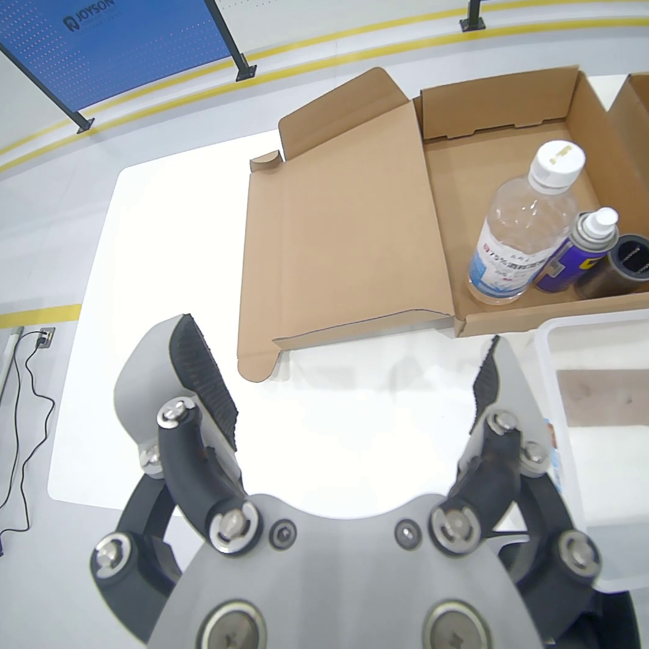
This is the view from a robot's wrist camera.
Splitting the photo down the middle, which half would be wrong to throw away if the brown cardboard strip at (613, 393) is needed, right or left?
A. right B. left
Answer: A
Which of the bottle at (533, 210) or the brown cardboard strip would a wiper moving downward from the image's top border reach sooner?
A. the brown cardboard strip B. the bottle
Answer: B
